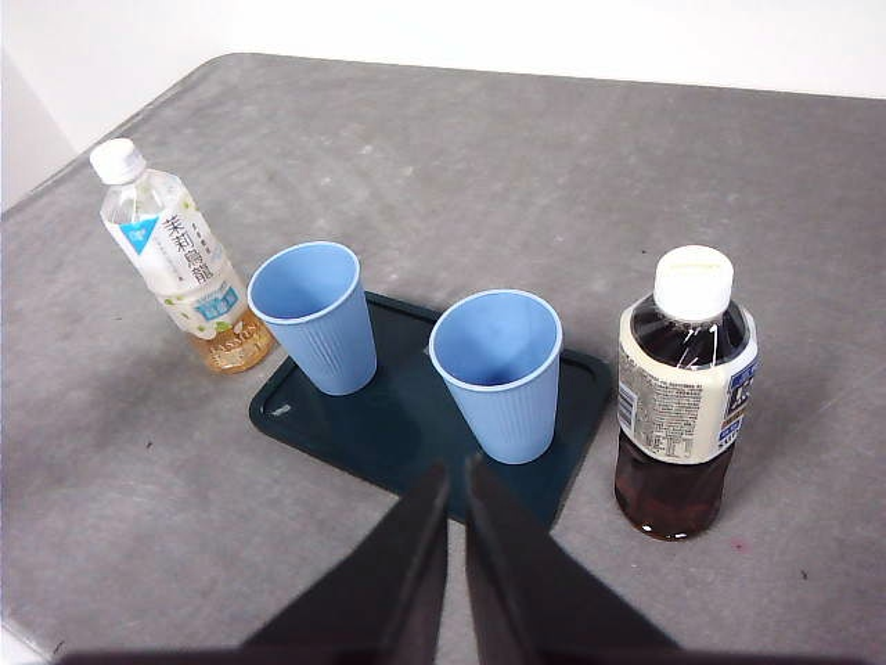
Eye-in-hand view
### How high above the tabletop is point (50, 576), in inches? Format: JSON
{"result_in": 0.0}

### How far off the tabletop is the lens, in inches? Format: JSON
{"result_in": 15.9}

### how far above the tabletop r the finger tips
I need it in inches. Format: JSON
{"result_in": 11.5}

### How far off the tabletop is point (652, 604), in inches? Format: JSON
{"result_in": 0.0}

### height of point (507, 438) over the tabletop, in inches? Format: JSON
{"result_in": 1.8}

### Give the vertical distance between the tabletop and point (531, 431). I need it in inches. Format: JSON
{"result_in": 1.8}

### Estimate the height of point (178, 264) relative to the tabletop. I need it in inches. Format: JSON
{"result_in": 5.1}

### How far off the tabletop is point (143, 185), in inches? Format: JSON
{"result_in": 7.4}

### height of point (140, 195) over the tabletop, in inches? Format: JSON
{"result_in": 7.3}

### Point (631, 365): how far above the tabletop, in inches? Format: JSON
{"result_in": 6.3}

